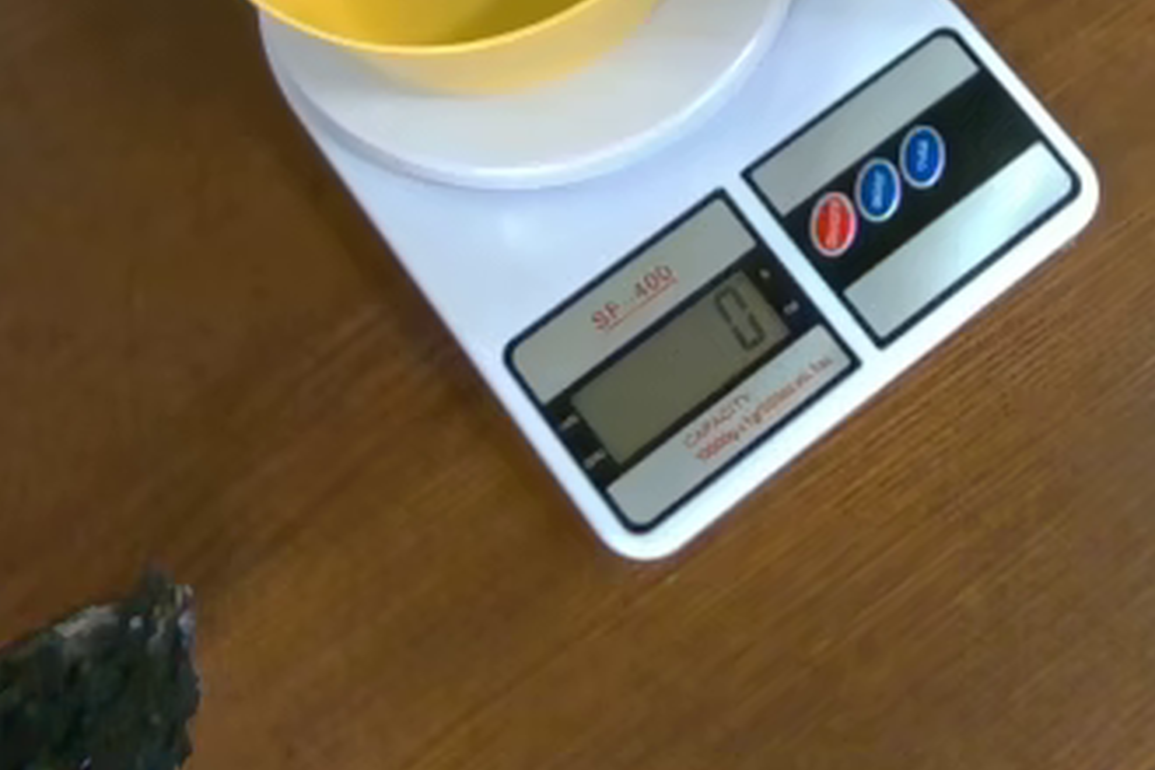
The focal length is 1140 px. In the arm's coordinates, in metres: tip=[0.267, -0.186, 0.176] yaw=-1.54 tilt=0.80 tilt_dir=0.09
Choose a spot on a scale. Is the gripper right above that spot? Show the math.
Scale: pixel (708, 229)
Going straight down, the gripper lands at: (779, 665)
Gap right in the picture ≈ -0.016 m
Gap up in the picture ≈ 0.102 m
Picture right, in the arm's axes = (cos(yaw), sin(yaw)) = (cos(-1.54), sin(-1.54)) = (0.031, -1.000)
Picture up, in the arm's axes = (-sin(yaw), cos(yaw)) = (1.000, 0.031)
Move = gap right × picture right + gap up × picture up = -0.016 × (0.031, -1.000) + 0.102 × (1.000, 0.031) = (0.102, 0.019) m
Target = tip + move = (0.267, -0.186) + (0.102, 0.019) = (0.369, -0.167) m
Distance to move = √(0.102² + 0.019²) = 0.104 m
Lined up (within 0.02 m)? 0.104 ≥ 0.02, so no
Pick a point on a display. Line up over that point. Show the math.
Display: pixel (722, 334)
Going straight down, the gripper lands at: (779, 665)
Gap right in the picture ≈ -0.013 m
Gap up in the picture ≈ 0.075 m
Picture right, in the arm's axes = (cos(yaw), sin(yaw)) = (cos(-1.54), sin(-1.54)) = (0.031, -1.000)
Picture up, in the arm's axes = (-sin(yaw), cos(yaw)) = (1.000, 0.031)
Move = gap right × picture right + gap up × picture up = -0.013 × (0.031, -1.000) + 0.075 × (1.000, 0.031) = (0.075, 0.015) m
Target = tip + move = (0.267, -0.186) + (0.075, 0.015) = (0.342, -0.171) m
Distance to move = √(0.075² + 0.015²) = 0.076 m
Lined up already (within 0.02 m)? 0.076 ≥ 0.02, so no
